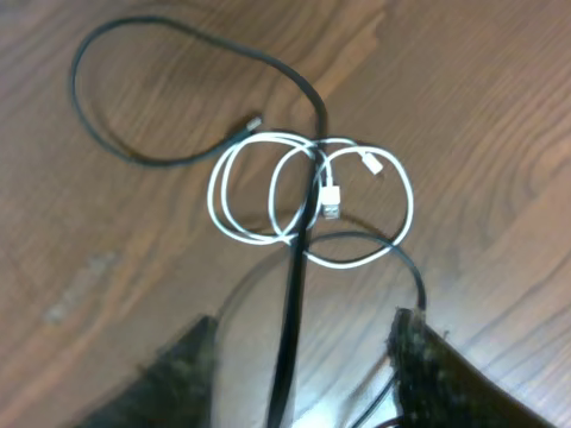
From where this photo was taken, how far away is the point at (187, 200) in metres? Tell me briefly. -> The point at (187, 200) appears at a camera distance of 0.331 metres.
From where this photo was taken, how far away is the point at (175, 20) in metres? Tell me briefly. -> The point at (175, 20) appears at a camera distance of 0.339 metres.
From where this photo was taken, how far away is the point at (515, 366) in metres? Tell me briefly. -> The point at (515, 366) appears at a camera distance of 0.301 metres.
From where this photo was taken, how far away is the point at (357, 403) in metres? Tell me briefly. -> The point at (357, 403) appears at a camera distance of 0.311 metres.
